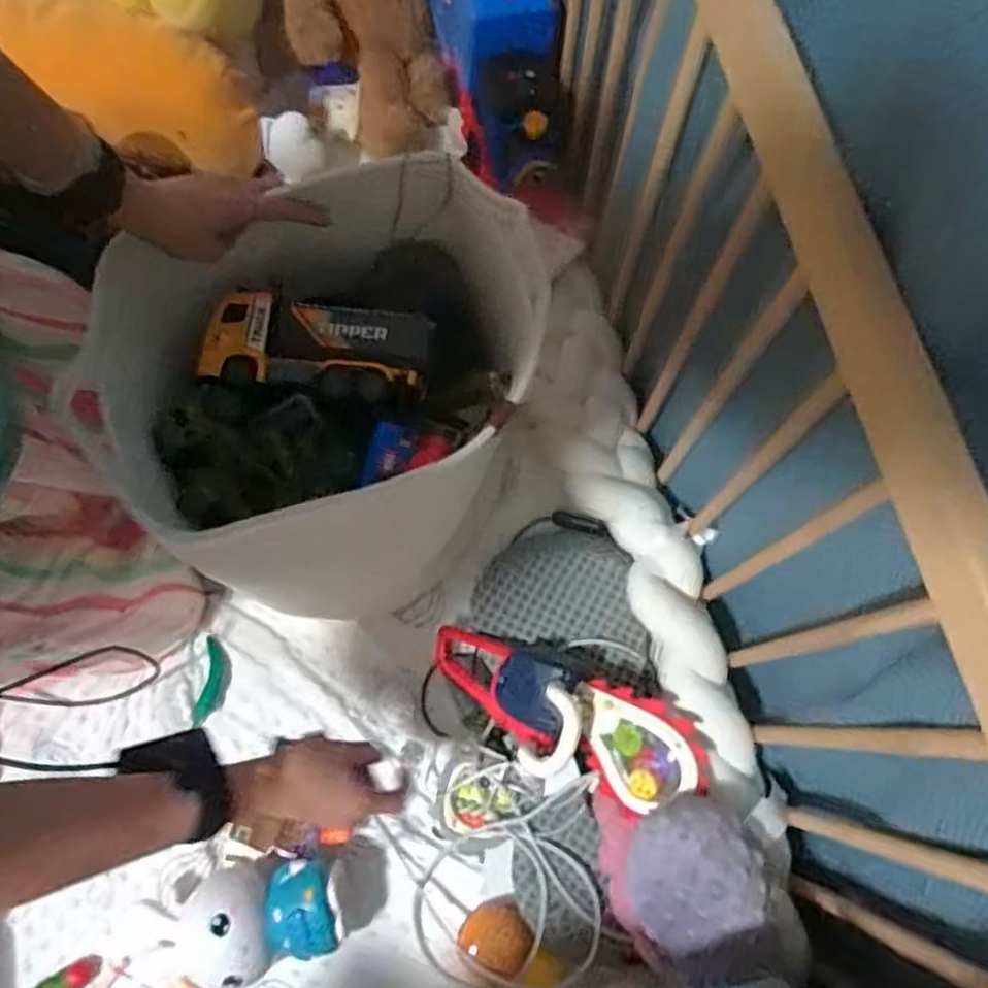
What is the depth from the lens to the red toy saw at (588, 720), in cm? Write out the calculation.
Edges: (433, 654), (706, 791)
Actual span across the view ≈ 29.8 cm
Span in the image = √((706 − 433)² + (791 − 654)²) = 305 px
Focal length ≈ 750 px
Depth = focal length × actual span ÷ span in the image = 750 × 29.8 ÷ 305 = 73.3 cm
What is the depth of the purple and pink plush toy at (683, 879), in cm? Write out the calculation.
Edges: (686, 793), (686, 987)
Actual span across the view ≈ 16.5 cm
Span in the image = 987 − 793 = 194 px
Depth = focal length × actual span ÷ span in the image = 750 × 16.5 ÷ 194 = 63.8 cm
